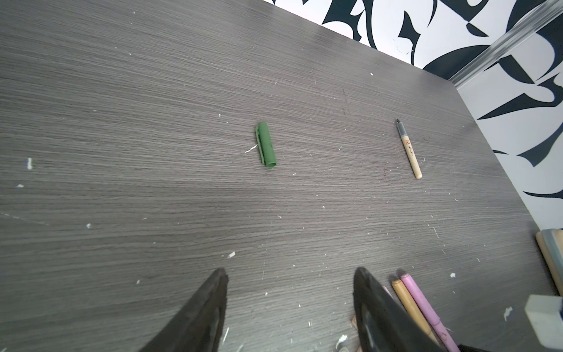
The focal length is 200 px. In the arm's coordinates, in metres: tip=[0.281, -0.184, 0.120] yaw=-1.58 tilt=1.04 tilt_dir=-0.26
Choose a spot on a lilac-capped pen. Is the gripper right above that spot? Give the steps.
Lilac-capped pen: at (427, 309)
Spot straight below the gripper: (240, 286)
Error right in the image: about 0.222 m
Error up in the image: about -0.024 m
Image right, in the arm's axes = (cos(yaw), sin(yaw)) = (cos(-1.58), sin(-1.58)) = (-0.009, -1.000)
Image up, in the arm's axes = (-sin(yaw), cos(yaw)) = (1.000, -0.009)
Move = error right * image right + error up * image up = 0.222 * (-0.009, -1.000) + (-0.024) * (1.000, -0.009) = (-0.026, -0.222) m
Goal = tip + move = (0.281, -0.184) + (-0.026, -0.222) = (0.255, -0.406) m
Distance to move = sqrt((-0.026)^2 + (-0.222)^2) = 0.224 m
Lined up (within 0.02 m)? 0.224 >= 0.02, so no
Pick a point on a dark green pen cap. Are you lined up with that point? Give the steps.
Dark green pen cap: at (262, 133)
Spot straight below the gripper: (240, 286)
Error right in the image: about 0.007 m
Error up in the image: about 0.158 m
Image right, in the arm's axes = (cos(yaw), sin(yaw)) = (cos(-1.58), sin(-1.58)) = (-0.009, -1.000)
Image up, in the arm's axes = (-sin(yaw), cos(yaw)) = (1.000, -0.009)
Move = error right * image right + error up * image up = 0.007 * (-0.009, -1.000) + 0.158 * (1.000, -0.009) = (0.158, -0.008) m
Goal = tip + move = (0.281, -0.184) + (0.158, -0.008) = (0.439, -0.192) m
Distance to move = sqrt(0.158^2 + (-0.008)^2) = 0.158 m
Lined up (within 0.02 m)? 0.158 >= 0.02, so no
